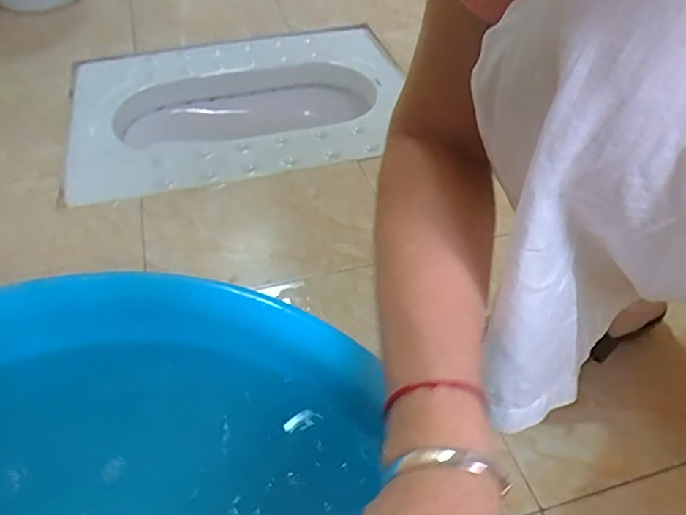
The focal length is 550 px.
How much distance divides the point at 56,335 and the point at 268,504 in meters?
0.196

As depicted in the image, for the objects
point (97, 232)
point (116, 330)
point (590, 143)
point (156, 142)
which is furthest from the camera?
point (156, 142)

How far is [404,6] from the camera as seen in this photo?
125.5cm

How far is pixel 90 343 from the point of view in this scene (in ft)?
1.296

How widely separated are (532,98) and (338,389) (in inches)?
8.54

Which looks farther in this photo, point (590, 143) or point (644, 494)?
point (644, 494)

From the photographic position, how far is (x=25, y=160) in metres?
0.785

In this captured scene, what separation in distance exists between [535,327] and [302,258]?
38.4 cm

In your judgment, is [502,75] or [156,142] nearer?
[502,75]

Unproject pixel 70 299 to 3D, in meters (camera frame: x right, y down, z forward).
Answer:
(-0.193, 0.030, 0.389)

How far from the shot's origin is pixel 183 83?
1000 mm

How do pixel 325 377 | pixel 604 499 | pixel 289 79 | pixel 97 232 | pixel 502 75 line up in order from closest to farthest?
pixel 502 75 → pixel 325 377 → pixel 604 499 → pixel 97 232 → pixel 289 79

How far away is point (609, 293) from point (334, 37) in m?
0.845

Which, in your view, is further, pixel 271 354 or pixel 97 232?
pixel 97 232

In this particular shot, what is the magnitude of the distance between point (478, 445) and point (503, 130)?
0.440ft

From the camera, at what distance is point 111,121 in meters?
0.910

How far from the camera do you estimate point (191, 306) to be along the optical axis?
39.2 centimetres

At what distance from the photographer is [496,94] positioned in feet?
0.751

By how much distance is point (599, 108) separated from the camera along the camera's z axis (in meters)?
0.186

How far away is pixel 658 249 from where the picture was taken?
9.59 inches

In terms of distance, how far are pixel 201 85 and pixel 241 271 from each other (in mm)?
522

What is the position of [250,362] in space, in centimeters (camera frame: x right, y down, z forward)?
(-6.4, 7.2, 38.0)

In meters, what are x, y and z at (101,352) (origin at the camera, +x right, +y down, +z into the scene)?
(-0.173, 0.068, 0.395)
